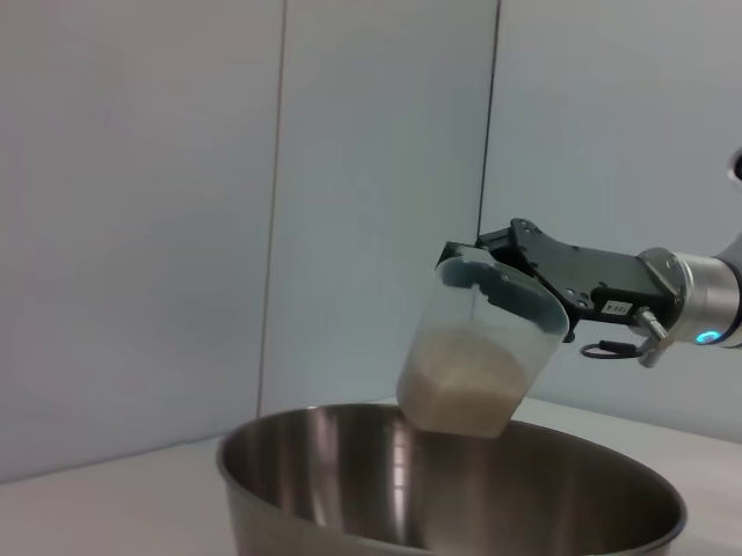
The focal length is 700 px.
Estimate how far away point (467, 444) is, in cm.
43.9
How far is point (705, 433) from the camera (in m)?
0.816
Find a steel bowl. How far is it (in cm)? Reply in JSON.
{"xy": [333, 480], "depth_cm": 41.7}
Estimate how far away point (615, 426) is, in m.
0.825
